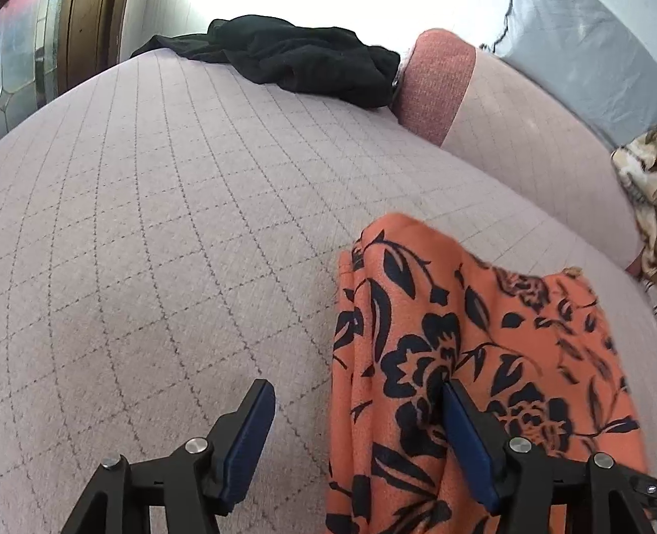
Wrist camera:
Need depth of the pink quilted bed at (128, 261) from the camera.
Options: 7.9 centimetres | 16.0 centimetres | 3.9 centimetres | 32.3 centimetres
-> 16.0 centimetres
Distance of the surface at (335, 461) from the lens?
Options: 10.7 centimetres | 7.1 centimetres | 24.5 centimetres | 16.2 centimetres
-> 10.7 centimetres
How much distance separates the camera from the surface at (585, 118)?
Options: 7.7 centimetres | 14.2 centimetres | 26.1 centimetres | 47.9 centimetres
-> 47.9 centimetres
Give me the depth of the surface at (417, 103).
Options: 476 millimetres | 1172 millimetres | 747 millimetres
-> 476 millimetres
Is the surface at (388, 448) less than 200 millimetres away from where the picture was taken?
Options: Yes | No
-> Yes
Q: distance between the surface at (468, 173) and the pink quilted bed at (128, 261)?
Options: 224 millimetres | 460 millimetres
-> 460 millimetres
